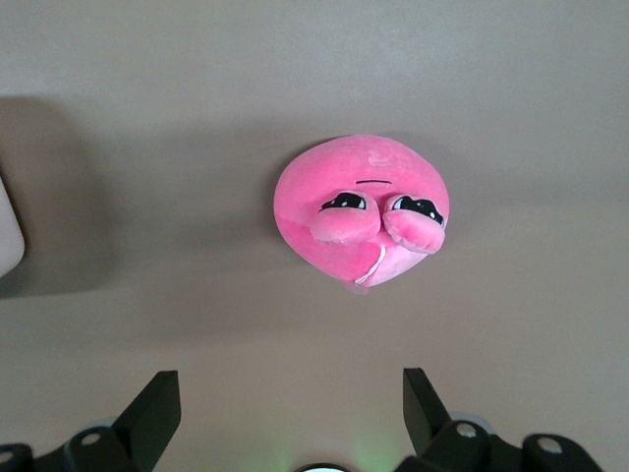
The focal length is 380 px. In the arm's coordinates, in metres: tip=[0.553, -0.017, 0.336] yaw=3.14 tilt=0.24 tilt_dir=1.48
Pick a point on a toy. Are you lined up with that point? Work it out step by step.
Toy: at (361, 204)
Spot straight below the gripper: (307, 221)
Gap right in the picture: about 0.045 m
Gap up in the picture: about 0.031 m
Picture right, in the arm's axes = (cos(yaw), sin(yaw)) = (cos(3.14), sin(3.14)) = (-1.000, 0.002)
Picture up, in the arm's axes = (-sin(yaw), cos(yaw)) = (-0.002, -1.000)
Move = gap right * picture right + gap up * picture up = 0.045 * (-1.000, 0.002) + 0.031 * (-0.002, -1.000) = (-0.045, -0.031) m
Target = tip + move = (0.553, -0.017) + (-0.045, -0.031) = (0.508, -0.048) m
Length of the move = sqrt((-0.045)^2 + (-0.031)^2) = 0.055 m
Lined up (within 0.02 m)? 0.055 >= 0.02, so no
